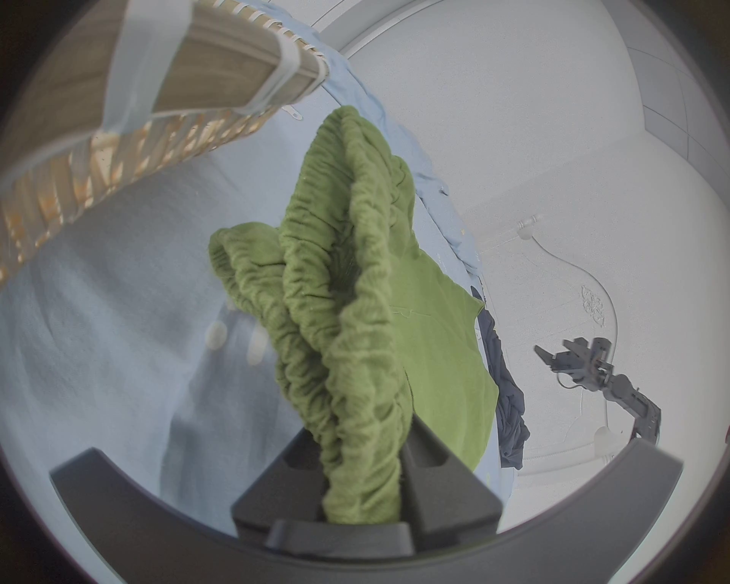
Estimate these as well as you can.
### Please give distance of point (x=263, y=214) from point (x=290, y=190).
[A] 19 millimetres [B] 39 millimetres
[B] 39 millimetres

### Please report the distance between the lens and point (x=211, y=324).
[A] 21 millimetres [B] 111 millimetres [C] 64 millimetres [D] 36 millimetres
[C] 64 millimetres

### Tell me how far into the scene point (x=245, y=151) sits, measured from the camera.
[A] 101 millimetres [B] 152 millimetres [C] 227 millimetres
[A] 101 millimetres

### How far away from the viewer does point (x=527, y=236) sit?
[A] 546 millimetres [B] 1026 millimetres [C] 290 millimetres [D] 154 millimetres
[B] 1026 millimetres

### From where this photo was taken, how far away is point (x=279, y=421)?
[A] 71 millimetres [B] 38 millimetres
[A] 71 millimetres

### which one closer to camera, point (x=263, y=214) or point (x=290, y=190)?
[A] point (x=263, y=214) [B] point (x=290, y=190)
[A] point (x=263, y=214)

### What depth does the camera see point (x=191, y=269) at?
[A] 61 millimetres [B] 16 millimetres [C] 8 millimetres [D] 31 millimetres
[A] 61 millimetres

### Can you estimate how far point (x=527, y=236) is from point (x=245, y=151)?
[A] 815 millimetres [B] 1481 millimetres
[B] 1481 millimetres

